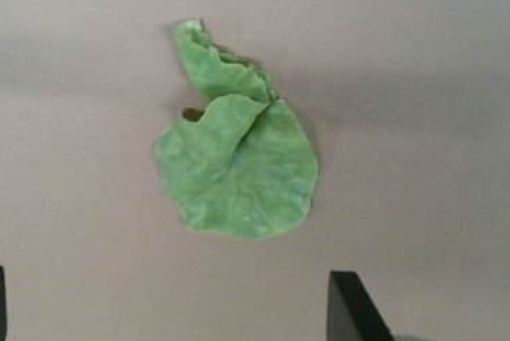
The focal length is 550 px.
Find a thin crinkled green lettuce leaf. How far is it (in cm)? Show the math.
Location: (240, 163)
Opposite edges: (176, 121), (310, 145)
Apparent span = √((310 - 176)² + (145 - 121)²) = 136 px
Actual span ≈ 8.3 cm
Depth = focal length × actual span / apparent span = 550 × 8.3 / 136 = 33.6 cm
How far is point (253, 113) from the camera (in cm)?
32.5
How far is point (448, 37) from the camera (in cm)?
31.5
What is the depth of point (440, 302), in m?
0.39
